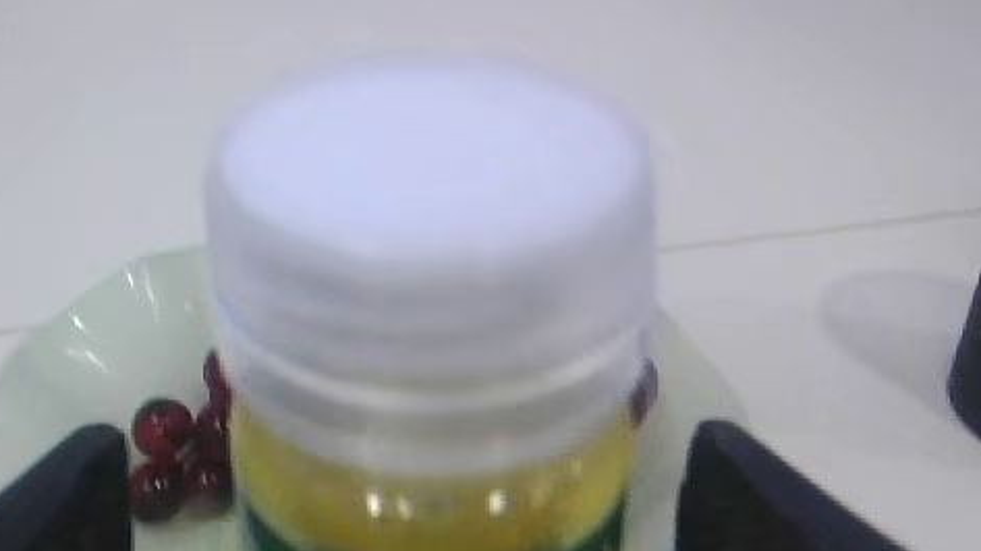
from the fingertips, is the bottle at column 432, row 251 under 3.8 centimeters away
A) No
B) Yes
A
